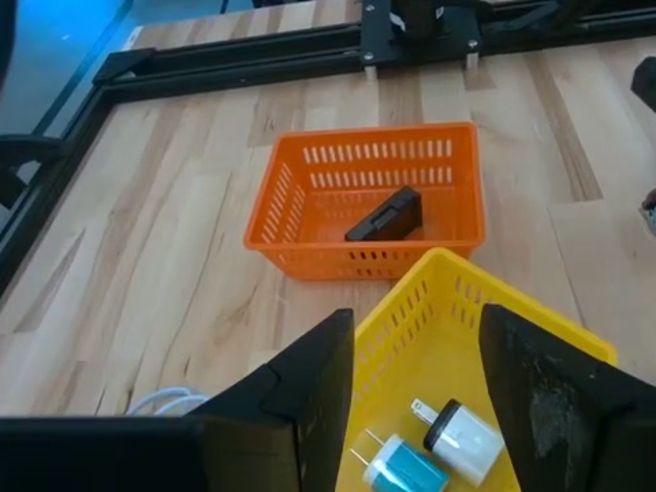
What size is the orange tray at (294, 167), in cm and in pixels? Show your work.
True size: about 15.2 cm
Opposite edges: (252, 211), (482, 197)
Size in the image = sqrt((482 - 252)^2 + (211 - 197)^2) = 230 px
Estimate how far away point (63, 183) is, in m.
0.44
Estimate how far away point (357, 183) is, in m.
0.37
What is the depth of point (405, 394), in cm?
26.8
